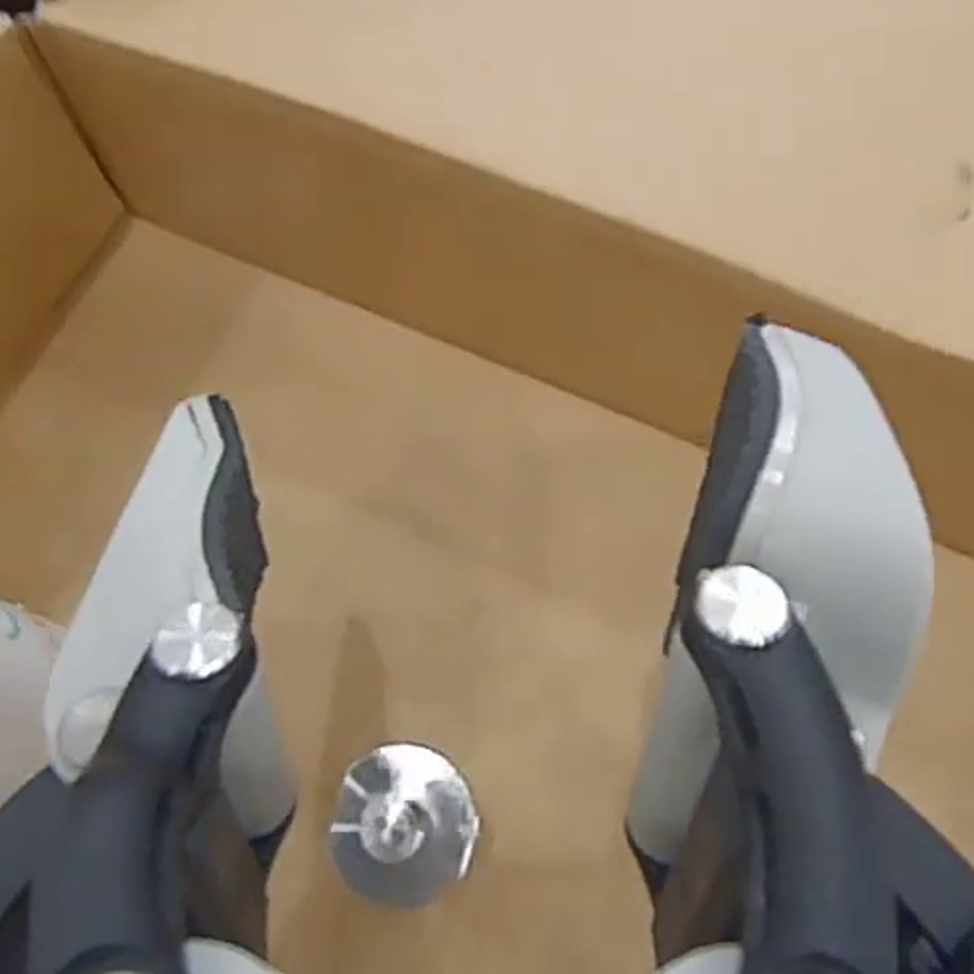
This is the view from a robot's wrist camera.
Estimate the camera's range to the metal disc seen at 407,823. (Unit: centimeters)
14.6 centimeters.
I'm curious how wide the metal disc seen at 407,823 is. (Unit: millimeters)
23 millimeters.
